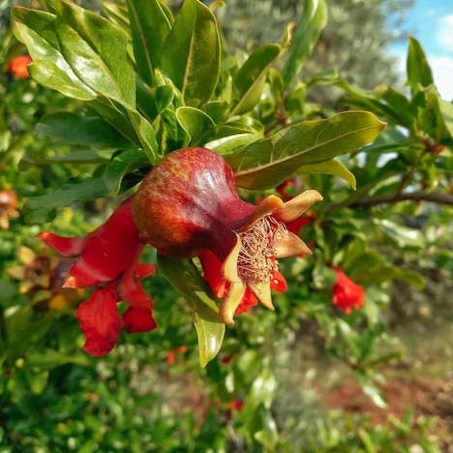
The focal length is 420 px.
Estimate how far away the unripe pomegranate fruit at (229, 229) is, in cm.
12.7
